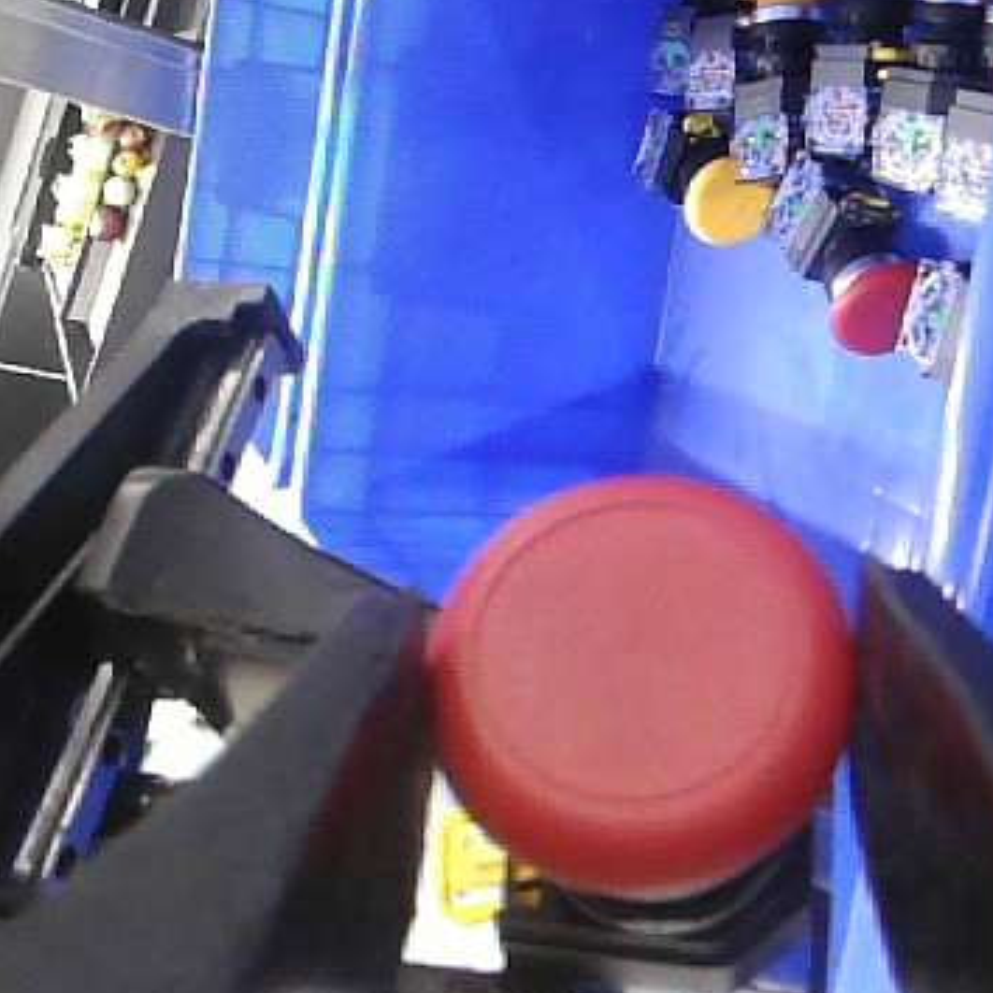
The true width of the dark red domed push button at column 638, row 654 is 3.1 cm.
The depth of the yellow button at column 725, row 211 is 52.7 cm.
